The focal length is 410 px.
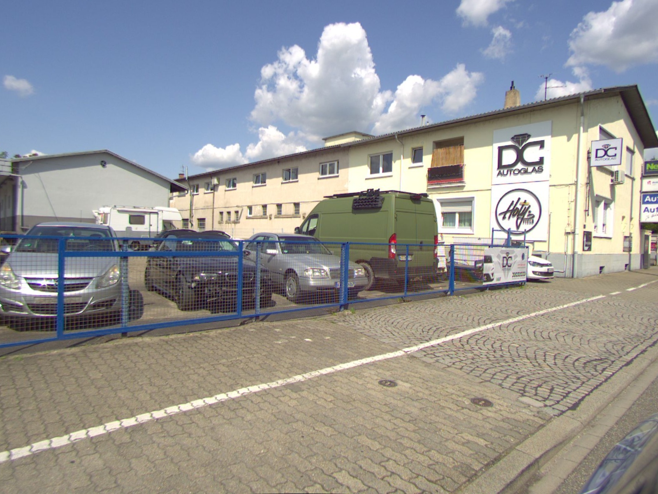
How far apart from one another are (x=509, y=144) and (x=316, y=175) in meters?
13.4

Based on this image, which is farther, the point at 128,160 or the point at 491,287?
the point at 128,160

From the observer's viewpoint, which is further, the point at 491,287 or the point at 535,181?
the point at 535,181

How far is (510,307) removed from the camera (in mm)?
8917

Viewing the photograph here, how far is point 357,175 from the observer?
86.2ft

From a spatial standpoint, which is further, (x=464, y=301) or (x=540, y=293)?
(x=540, y=293)

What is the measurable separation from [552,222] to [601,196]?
110 inches

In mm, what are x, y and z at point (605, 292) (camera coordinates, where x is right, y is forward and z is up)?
(8082, 12570, -1285)

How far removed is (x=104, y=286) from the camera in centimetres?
535

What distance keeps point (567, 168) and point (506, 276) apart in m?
8.22

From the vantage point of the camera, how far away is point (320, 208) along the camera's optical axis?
12.3 meters

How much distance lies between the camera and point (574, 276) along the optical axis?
17660mm

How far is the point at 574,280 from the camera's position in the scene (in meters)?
16.1

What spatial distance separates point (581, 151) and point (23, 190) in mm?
32800

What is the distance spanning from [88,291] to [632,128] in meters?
26.1

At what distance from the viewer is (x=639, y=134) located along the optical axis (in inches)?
915

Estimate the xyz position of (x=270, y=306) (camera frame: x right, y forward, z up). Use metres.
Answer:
(-1.15, 7.93, -1.12)

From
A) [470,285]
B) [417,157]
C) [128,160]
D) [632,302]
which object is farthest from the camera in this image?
[128,160]

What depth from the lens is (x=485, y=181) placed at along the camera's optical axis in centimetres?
2037

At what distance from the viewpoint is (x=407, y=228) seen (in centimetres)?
1062

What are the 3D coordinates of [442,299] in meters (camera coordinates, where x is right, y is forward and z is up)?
(2.61, 9.67, -1.18)

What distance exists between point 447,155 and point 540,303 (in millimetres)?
13081

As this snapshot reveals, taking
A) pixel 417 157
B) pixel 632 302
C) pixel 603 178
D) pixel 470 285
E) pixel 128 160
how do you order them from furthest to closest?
pixel 128 160
pixel 417 157
pixel 603 178
pixel 470 285
pixel 632 302
